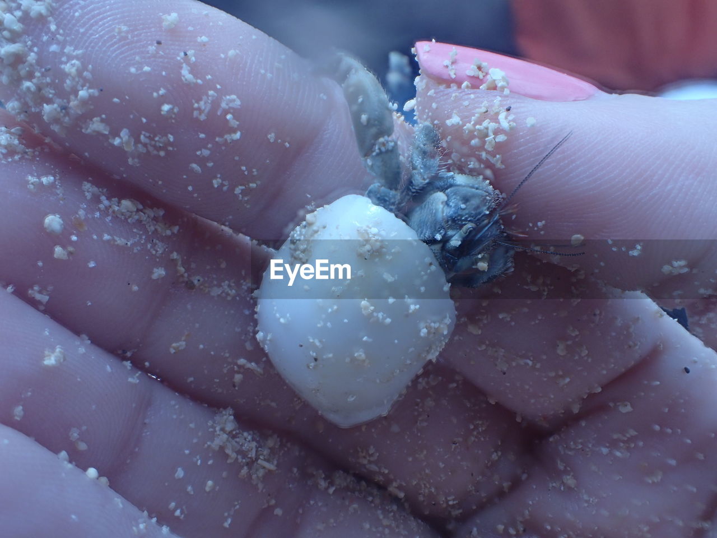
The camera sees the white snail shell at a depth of 0.050 m.
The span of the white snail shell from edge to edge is 0.015 m.
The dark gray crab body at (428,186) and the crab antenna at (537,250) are 0.010 m apart.
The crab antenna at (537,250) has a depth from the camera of 0.053 m.
